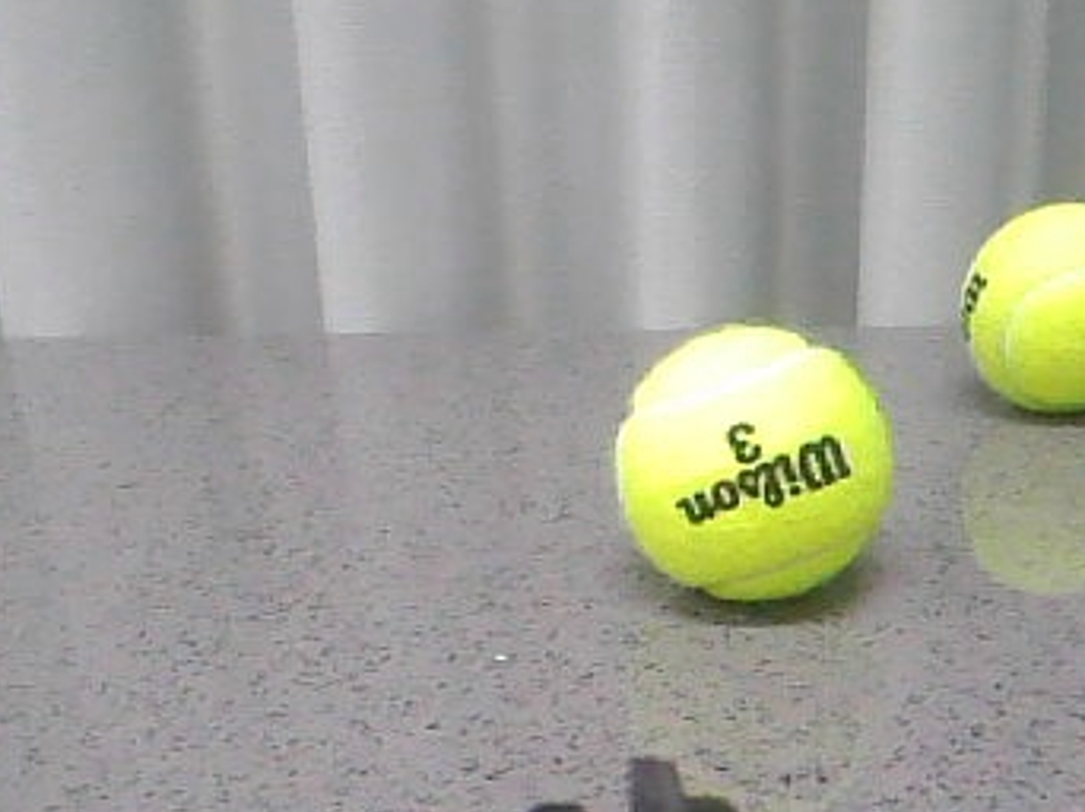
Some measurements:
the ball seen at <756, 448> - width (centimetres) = 6.8
